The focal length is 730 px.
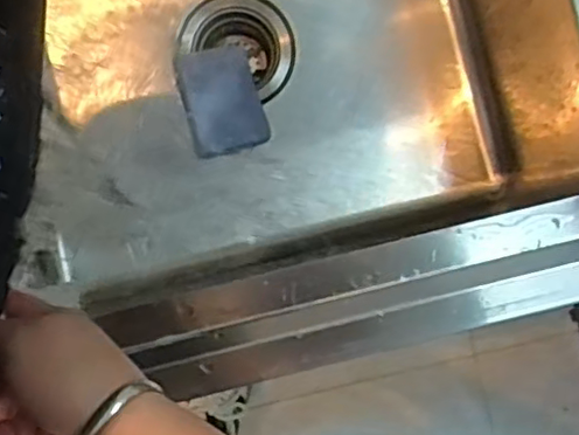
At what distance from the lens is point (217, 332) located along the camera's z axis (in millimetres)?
481

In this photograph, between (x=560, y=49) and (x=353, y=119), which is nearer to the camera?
(x=560, y=49)

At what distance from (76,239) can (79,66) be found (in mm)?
172

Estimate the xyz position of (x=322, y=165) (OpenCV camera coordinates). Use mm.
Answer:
(32, -51, 711)

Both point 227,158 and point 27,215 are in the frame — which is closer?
point 27,215

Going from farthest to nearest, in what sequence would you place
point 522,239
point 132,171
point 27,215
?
point 132,171
point 522,239
point 27,215

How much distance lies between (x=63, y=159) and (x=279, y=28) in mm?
325

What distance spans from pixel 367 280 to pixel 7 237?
0.231m

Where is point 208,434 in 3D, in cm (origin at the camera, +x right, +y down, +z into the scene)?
(-3.6, 9.6, 32.0)

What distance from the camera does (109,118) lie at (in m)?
0.716

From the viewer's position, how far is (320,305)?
48.7 cm

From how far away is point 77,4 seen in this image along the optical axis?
2.330 feet

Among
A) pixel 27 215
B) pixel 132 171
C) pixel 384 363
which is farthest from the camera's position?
pixel 384 363

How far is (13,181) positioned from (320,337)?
8.64 inches

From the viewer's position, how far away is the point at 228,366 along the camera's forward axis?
0.476 m

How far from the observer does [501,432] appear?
1.313 m

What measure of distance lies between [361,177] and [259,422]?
668 mm

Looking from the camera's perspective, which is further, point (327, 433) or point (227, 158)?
point (327, 433)

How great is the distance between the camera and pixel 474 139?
720 millimetres

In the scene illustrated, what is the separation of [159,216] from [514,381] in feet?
2.759

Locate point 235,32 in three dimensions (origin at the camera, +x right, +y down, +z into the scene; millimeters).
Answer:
(-58, -196, 769)

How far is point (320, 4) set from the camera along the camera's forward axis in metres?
0.724

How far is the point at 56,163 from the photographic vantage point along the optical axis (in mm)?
469
